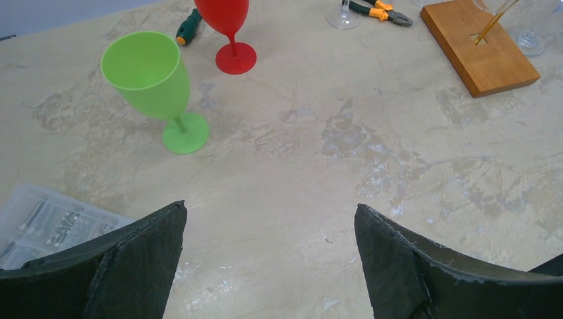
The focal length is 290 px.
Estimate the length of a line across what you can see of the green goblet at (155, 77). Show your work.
Actual size ≈ 18.0 cm
Opposite edges: (120, 37), (208, 137)
Size in pixels = √((208 − 120)² + (137 − 37)²) = 133 px
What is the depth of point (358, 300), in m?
0.364
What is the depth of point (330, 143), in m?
0.453
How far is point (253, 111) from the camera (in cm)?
47.4
